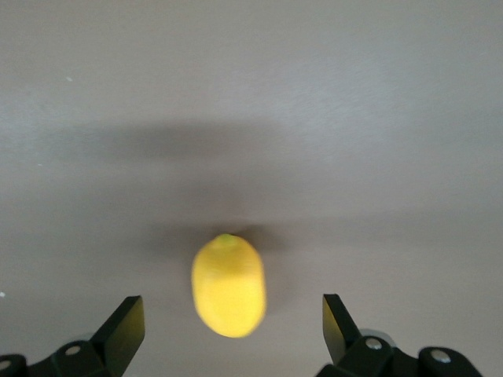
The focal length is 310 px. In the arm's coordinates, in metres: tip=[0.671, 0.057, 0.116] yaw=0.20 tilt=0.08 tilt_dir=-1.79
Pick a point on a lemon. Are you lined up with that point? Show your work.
Lemon: pixel (229, 287)
Where the gripper would land: (243, 236)
Error right in the picture ≈ -0.010 m
Error up in the picture ≈ -0.028 m
Picture right, in the arm's axes = (cos(yaw), sin(yaw)) = (cos(0.20), sin(0.20)) = (0.980, 0.199)
Picture up, in the arm's axes = (-sin(yaw), cos(yaw)) = (-0.199, 0.980)
Move = error right × picture right + error up × picture up = -0.010 × (0.980, 0.199) + (-0.028) × (-0.199, 0.980) = (-0.004, -0.029) m
Target = tip + move = (0.671, 0.057) + (-0.004, -0.029) = (0.667, 0.028) m
Distance to move = √((-0.004)² + (-0.029)²) = 0.029 m
Lined up (within 0.02 m)? 0.029 ≥ 0.02, so no
